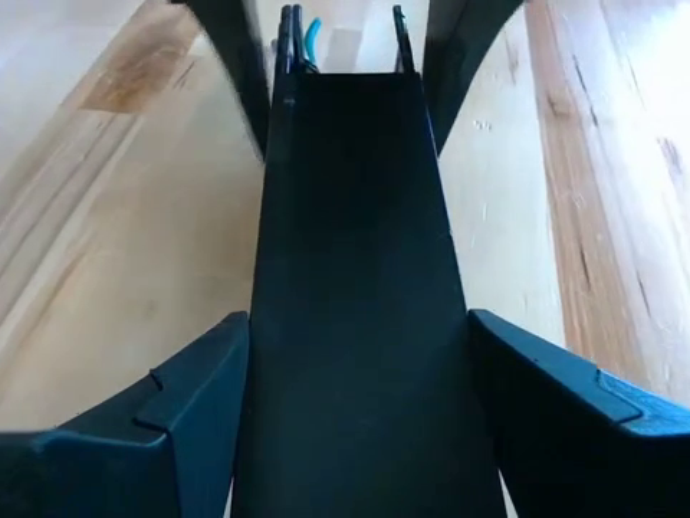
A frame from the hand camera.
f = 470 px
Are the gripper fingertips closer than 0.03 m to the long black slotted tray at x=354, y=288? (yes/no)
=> yes
